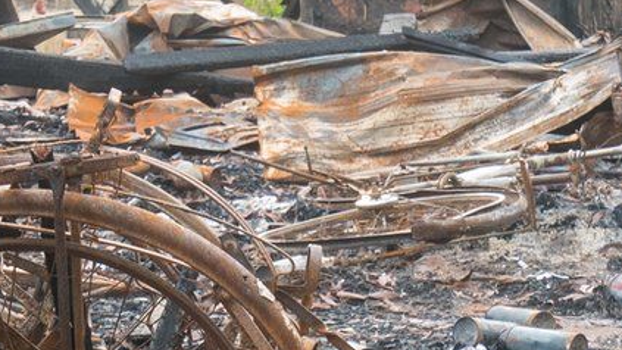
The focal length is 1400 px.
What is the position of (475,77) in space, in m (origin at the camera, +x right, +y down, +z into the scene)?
(1.20, -0.72, 10.29)

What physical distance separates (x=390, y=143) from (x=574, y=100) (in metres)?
1.31

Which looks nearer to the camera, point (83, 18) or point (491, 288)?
point (491, 288)

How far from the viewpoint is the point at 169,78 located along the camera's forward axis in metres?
12.3

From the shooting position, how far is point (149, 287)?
3070 millimetres

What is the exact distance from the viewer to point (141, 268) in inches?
116

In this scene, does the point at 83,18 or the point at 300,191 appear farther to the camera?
the point at 83,18

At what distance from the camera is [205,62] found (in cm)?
1214

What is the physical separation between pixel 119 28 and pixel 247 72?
1.64 metres

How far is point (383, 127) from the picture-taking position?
394 inches

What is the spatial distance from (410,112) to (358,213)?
2579 millimetres

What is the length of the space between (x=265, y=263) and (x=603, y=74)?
627 cm

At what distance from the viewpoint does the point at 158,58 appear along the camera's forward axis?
12192 mm

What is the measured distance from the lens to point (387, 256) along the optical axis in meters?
7.55

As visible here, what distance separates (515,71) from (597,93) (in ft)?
3.84

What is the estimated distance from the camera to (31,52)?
1196 cm

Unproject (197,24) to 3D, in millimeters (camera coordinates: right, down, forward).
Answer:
(-1084, -1441, 13386)

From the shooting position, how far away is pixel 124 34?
13626mm

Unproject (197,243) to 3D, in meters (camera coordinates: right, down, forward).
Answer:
(-0.24, 0.14, 2.91)

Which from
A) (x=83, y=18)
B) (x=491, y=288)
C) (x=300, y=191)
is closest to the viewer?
(x=491, y=288)

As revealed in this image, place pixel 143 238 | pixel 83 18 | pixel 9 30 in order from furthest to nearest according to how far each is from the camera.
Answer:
1. pixel 83 18
2. pixel 9 30
3. pixel 143 238

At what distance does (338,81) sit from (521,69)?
53.4 inches

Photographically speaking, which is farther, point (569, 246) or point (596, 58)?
point (596, 58)
